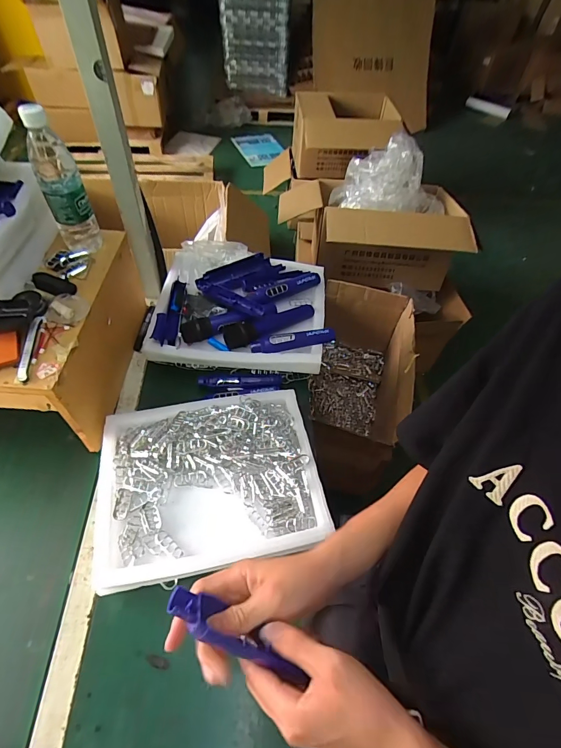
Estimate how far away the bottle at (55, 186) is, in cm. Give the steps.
Edges: (29, 103), (88, 253)
Actual size ≈ 26.3 cm
Size in pixels = sqrt((88 - 29)^2 + (253 - 103)^2) = 161 px
Focal length ≈ 380 px
Depth = focal length * actual size / size in pixels = 380 * 26.3 / 161 = 62.1 cm
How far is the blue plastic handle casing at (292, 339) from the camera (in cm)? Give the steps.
Edges: (250, 347), (335, 336)
Actual size ≈ 16.7 cm
Size in pixels = sqrt((335 - 250)^2 + (347 - 336)^2) = 86 px
Depth = focal length * actual size / size in pixels = 380 * 16.7 / 86 = 73.8 cm
